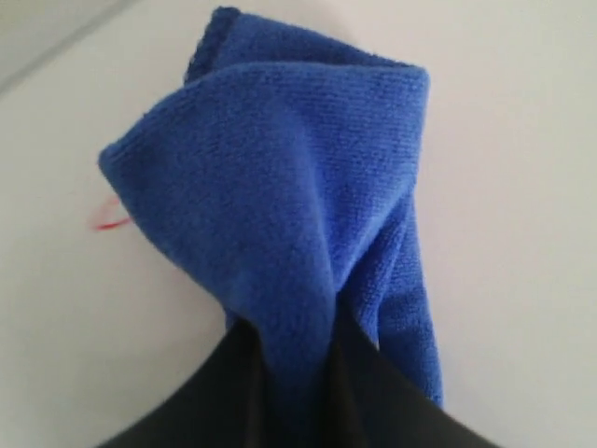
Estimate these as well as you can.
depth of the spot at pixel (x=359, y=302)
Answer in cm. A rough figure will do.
11 centimetres
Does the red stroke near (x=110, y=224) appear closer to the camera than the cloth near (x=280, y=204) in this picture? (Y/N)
N
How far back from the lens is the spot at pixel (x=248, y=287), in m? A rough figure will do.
0.09 metres
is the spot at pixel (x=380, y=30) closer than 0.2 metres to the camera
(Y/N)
Y
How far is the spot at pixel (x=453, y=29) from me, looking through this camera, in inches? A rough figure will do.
6 inches
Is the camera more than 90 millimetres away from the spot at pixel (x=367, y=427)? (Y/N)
N
